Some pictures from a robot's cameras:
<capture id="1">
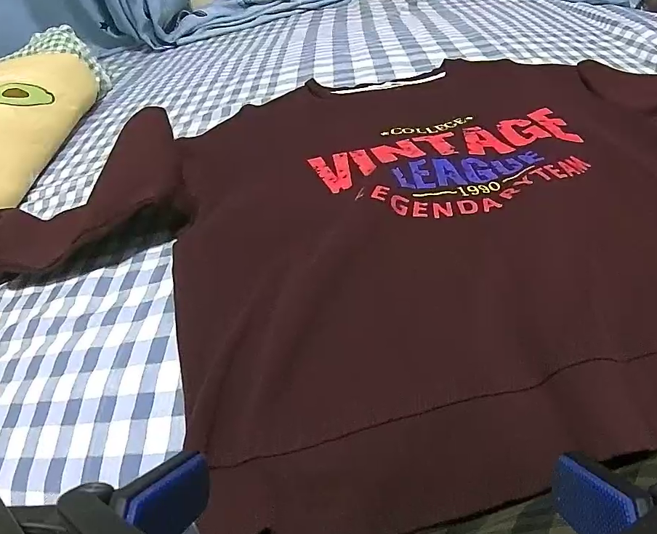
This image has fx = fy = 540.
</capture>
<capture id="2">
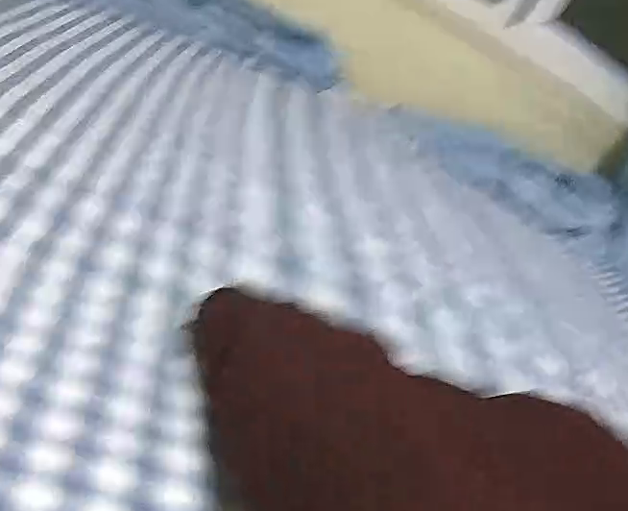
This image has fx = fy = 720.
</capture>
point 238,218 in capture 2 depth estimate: 58.8cm.
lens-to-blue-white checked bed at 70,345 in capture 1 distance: 39.9cm.
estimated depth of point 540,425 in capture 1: 26.4cm.
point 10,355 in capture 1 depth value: 40.6cm.
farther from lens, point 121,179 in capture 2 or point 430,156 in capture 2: Point 430,156 in capture 2.
